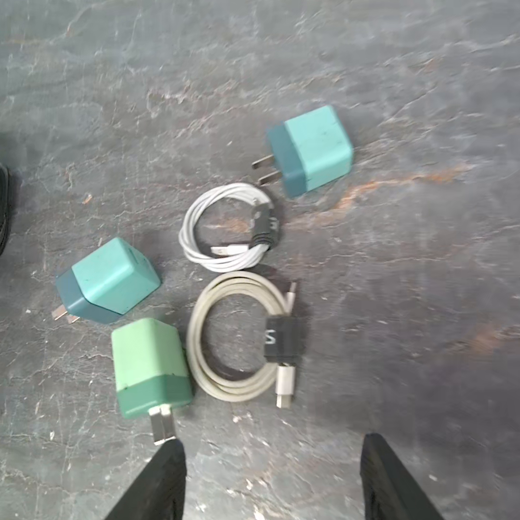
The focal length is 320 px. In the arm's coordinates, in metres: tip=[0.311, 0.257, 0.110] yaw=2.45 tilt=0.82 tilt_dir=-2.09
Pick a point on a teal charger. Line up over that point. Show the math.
Teal charger: pixel (113, 278)
Going straight down, the gripper lands at: (301, 434)
Error right in the picture ≈ -0.104 m
Error up in the picture ≈ 0.080 m
Picture right, in the arm's axes = (cos(yaw), sin(yaw)) = (cos(2.45), sin(2.45)) = (-0.770, 0.638)
Picture up, in the arm's axes = (-sin(yaw), cos(yaw)) = (-0.638, -0.770)
Move = error right · picture right + error up · picture up = -0.104 · (-0.770, 0.638) + 0.080 · (-0.638, -0.770) = (0.029, -0.128) m
New position = tip + move = (0.311, 0.257) + (0.029, -0.128) = (0.340, 0.129) m
Distance to move = √(0.029² + (-0.128)²) = 0.131 m
Already lined up (within 0.02 m)? 0.131 ≥ 0.02, so no
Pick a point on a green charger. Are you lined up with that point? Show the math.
Green charger: pixel (152, 374)
Going straight down, the gripper lands at: (301, 434)
Error right in the picture ≈ -0.073 m
Error up in the picture ≈ 0.028 m
Picture right, in the arm's axes = (cos(yaw), sin(yaw)) = (cos(2.45), sin(2.45)) = (-0.770, 0.638)
Picture up, in the arm's axes = (-sin(yaw), cos(yaw)) = (-0.638, -0.770)
Move = error right · picture right + error up · picture up = -0.073 · (-0.770, 0.638) + 0.028 · (-0.638, -0.770) = (0.038, -0.068) m
New position = tip + move = (0.311, 0.257) + (0.038, -0.068) = (0.349, 0.189) m
Distance to move = √(0.038² + (-0.068)²) = 0.078 m
Lined up (within 0.02 m)? 0.078 ≥ 0.02, so no
